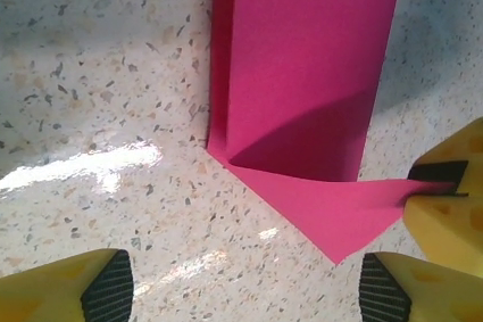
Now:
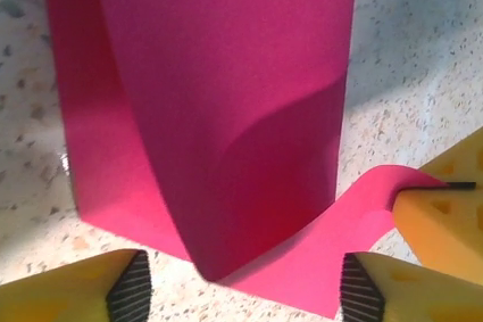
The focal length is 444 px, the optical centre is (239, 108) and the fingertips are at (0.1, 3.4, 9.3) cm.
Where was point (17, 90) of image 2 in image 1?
[188, 46]
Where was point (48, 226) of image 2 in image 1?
[186, 150]
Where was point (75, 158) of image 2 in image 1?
[211, 101]
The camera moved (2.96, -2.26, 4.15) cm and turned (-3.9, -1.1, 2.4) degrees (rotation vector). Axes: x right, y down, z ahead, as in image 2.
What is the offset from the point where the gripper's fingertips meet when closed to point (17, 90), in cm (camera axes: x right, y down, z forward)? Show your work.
Match in image 1: (188, 46)
Lens distortion: small
Without the rotation = (188, 46) rotated by (3.9, 1.1, -2.4) degrees = (193, 17)
Disparity in x = 193 - 17 = 176 px
Pixels from centre = 193 - 239 = -46 px
Depth = (focal length · move right - pixels from centre · move ahead) / disparity = (444 · 2.96 - (-46) · 4.15) / 176 = (1314.24 - (-190.9)) / 176 = 1505.14 / 176 = 8.6 cm
Right of the camera = (x - centre x) · depth / focal length = (17 - 239) · 8.6 / 444 = -4.3 cm
Down from the camera = (y - centre y) · depth / focal length = (90 - 108) · 8.6 / 444 = -0.3 cm
From the fingertips = (right, down, depth) - fingertips = (-4.3, -0.3, 8.6) - (0.1, 3.4, 9.3) = (-4.4, -3.7, -0.7) cm
Is that point where the fingertips would close? no
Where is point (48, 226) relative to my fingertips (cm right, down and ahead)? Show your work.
Match in image 1: (186, 150)
Lens distortion: small
Without the rotation = (186, 150) rotated by (3.9, 1.1, -2.4) degrees = (196, 122)
Disparity in x = 196 - 48 = 148 px
Pixels from centre = 196 - 239 = -43 px
Depth = (focal length · move right - pixels from centre · move ahead) / disparity = (444 · 2.96 - (-43) · 4.15) / 148 = (1314.24 - (-178.45)) / 148 = 1492.69 / 148 = 10.1 cm
Right of the camera = (x - centre x) · depth / focal length = (48 - 239) · 10.1 / 444 = -4.3 cm
Down from the camera = (y - centre y) · depth / focal length = (226 - 108) · 10.1 / 444 = 2.7 cm
From the fingertips = (right, down, depth) - fingertips = (-4.3, 2.7, 10.1) - (0.1, 3.4, 9.3) = (-4.4, -0.7, 0.8) cm
Is that point where the fingertips would close? maybe
